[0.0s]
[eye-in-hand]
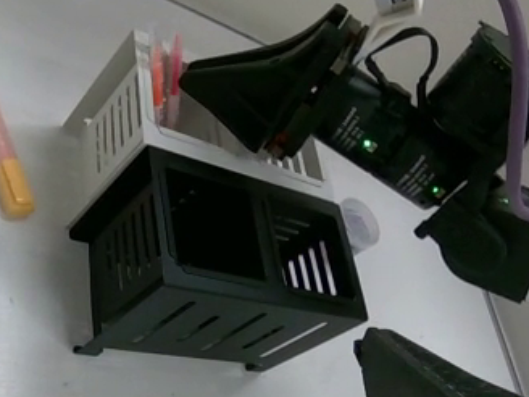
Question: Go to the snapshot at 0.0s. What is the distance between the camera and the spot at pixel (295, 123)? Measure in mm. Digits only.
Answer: 448

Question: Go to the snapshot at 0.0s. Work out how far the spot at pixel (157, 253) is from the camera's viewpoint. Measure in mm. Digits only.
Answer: 405

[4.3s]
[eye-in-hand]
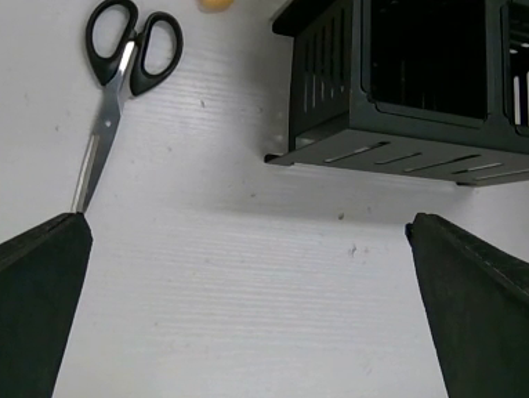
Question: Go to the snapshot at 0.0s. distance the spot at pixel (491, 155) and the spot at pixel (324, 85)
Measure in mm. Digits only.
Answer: 113

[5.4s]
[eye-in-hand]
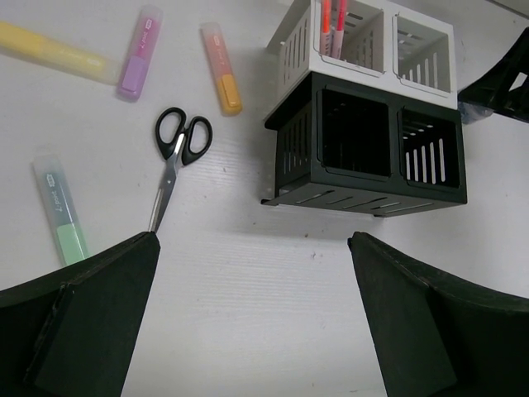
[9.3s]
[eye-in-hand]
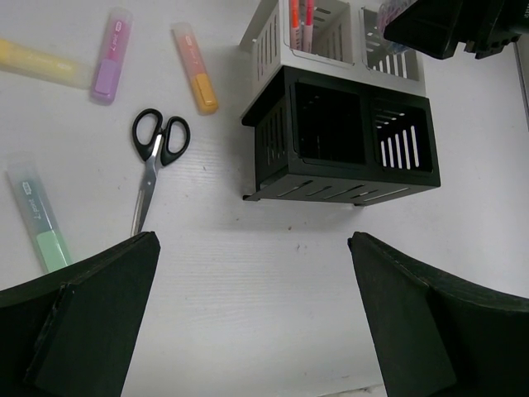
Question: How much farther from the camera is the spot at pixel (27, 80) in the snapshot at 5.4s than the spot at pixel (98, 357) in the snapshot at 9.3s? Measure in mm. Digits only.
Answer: 229

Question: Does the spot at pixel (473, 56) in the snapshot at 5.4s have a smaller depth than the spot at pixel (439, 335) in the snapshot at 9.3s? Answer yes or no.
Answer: no

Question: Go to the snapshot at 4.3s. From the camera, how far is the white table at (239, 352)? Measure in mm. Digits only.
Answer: 372

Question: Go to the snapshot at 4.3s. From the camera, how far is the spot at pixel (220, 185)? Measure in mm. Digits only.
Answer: 376

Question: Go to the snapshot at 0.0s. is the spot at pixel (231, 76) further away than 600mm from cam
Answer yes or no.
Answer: no

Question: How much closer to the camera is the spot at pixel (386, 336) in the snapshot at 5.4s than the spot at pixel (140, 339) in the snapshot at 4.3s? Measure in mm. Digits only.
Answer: 244

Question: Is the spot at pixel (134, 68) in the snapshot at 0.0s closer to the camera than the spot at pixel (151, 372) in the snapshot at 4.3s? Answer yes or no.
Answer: no

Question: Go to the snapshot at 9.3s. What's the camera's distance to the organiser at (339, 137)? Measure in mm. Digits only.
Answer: 372

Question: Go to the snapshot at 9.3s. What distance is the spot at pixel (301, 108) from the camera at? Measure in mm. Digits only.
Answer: 351

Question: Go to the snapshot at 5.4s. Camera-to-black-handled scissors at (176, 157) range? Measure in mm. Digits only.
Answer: 365

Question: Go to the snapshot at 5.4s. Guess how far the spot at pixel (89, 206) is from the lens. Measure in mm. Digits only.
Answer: 330

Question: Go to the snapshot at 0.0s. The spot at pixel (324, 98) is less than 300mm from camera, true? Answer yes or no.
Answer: no

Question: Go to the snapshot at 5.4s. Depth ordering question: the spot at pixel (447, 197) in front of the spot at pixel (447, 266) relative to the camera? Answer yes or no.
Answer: yes

